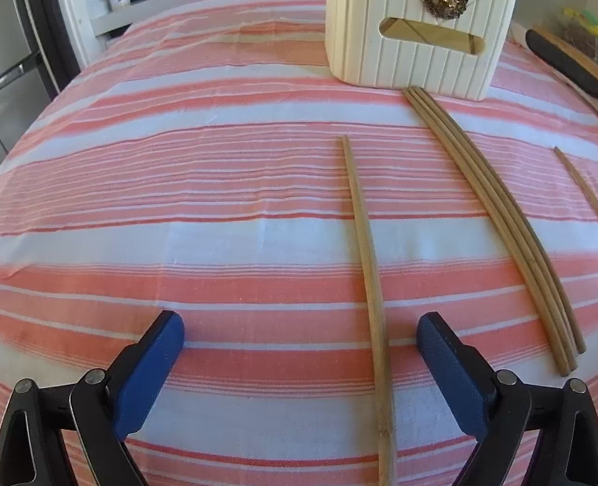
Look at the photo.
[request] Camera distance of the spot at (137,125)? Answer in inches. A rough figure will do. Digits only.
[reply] 8
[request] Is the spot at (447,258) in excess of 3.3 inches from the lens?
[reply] Yes
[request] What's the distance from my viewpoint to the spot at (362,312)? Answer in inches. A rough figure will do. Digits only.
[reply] 5
